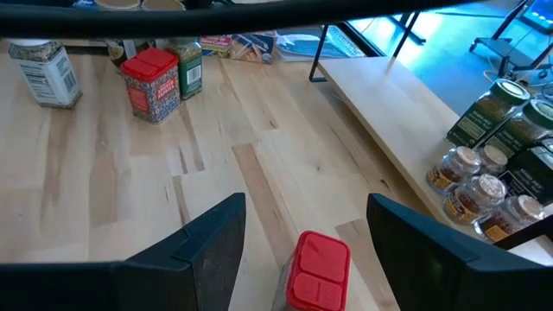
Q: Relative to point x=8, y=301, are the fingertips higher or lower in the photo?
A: higher
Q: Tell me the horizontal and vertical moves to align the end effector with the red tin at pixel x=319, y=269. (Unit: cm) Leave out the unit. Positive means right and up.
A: 2.0, -11.2
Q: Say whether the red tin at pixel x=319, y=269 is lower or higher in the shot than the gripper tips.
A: lower
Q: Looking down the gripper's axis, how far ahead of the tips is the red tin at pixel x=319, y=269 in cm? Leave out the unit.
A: 8.7
